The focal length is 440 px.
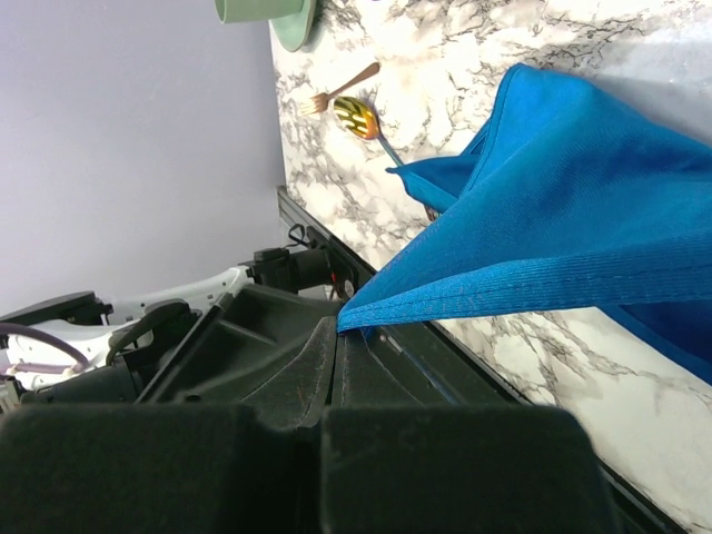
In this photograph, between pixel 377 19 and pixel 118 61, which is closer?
pixel 377 19

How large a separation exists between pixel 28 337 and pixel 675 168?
1.755 ft

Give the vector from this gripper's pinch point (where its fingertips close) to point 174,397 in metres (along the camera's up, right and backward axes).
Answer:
(-0.041, -0.082, -0.057)

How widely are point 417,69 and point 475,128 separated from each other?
0.096m

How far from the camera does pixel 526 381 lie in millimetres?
363

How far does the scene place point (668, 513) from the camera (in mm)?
271

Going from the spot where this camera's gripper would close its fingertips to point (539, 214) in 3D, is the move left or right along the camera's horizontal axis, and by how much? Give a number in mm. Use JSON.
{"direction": "right", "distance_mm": 88}

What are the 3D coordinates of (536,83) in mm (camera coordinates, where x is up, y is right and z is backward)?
(111, 106, -260)

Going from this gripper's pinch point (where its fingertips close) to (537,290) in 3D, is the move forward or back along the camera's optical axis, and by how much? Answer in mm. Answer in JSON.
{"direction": "back", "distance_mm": 33}

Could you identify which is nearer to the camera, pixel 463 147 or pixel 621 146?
pixel 621 146

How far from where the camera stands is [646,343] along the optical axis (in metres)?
0.246

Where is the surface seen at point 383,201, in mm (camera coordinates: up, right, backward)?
(80, 29, -521)

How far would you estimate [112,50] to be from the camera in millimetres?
710

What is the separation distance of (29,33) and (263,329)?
0.745 m

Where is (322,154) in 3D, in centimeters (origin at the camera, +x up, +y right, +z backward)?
(17.5, -5.6, -66.6)

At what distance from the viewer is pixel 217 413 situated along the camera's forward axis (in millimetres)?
34

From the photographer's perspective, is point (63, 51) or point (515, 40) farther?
point (63, 51)

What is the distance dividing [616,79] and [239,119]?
0.733 m

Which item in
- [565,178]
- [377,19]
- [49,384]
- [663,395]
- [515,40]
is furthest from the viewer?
[377,19]

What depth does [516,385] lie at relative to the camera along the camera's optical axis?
1.228 ft

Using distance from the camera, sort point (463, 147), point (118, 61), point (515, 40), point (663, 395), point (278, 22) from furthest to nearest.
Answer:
point (118, 61), point (278, 22), point (463, 147), point (515, 40), point (663, 395)

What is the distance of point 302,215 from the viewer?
830 millimetres

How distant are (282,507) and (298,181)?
0.784m

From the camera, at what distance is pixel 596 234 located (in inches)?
7.65

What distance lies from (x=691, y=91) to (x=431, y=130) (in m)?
0.221

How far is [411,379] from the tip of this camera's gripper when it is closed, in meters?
0.430

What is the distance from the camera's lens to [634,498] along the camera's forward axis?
290 mm
